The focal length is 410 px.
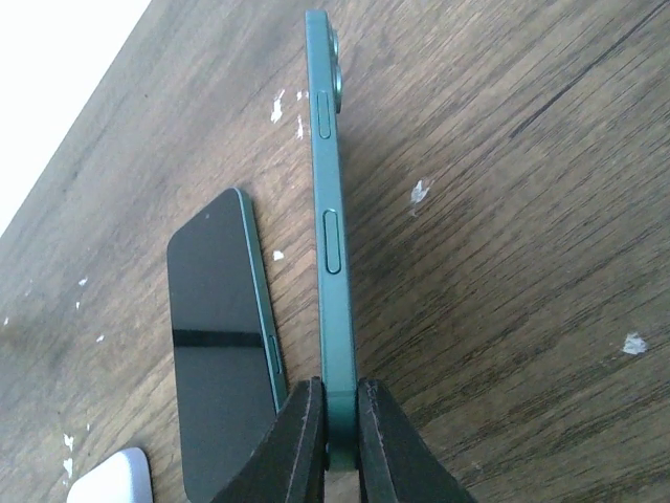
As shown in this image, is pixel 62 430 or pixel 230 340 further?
pixel 62 430

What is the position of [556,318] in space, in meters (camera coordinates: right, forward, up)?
(0.065, 0.121, -0.019)

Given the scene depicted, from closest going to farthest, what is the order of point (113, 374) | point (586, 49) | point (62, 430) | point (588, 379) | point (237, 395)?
point (588, 379), point (586, 49), point (237, 395), point (113, 374), point (62, 430)

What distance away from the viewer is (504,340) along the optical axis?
128 mm

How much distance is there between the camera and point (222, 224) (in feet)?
0.71

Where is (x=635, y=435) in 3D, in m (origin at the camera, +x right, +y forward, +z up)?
(0.076, 0.104, -0.046)

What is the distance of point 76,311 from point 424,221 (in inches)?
12.26

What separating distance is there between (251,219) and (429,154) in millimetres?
97

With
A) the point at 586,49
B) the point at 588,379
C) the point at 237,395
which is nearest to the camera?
the point at 588,379

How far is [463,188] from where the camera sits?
15.0 cm

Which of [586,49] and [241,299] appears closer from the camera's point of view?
[586,49]

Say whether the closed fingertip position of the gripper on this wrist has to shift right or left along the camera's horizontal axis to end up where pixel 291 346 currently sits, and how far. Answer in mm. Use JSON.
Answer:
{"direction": "left", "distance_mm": 22}

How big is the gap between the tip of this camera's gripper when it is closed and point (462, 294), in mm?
65

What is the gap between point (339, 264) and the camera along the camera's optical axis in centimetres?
9.6

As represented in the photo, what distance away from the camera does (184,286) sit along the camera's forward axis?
0.23 metres

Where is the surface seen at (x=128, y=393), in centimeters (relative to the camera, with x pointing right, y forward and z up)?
(-13.3, 25.6, -8.7)

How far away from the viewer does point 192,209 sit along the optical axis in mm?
262

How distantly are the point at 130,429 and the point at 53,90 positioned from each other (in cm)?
39.0

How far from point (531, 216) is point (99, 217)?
34.7cm

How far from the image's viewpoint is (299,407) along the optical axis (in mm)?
76

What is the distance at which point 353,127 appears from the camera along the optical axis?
191 millimetres

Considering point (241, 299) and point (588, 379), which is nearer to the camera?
point (588, 379)

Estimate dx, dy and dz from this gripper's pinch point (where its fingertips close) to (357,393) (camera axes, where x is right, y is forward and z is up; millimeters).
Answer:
(3, -9, 6)

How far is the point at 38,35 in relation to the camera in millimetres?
398

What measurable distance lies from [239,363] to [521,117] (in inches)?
6.02

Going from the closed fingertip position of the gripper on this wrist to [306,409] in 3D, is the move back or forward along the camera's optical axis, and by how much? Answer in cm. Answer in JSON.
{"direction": "back", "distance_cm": 2.0}
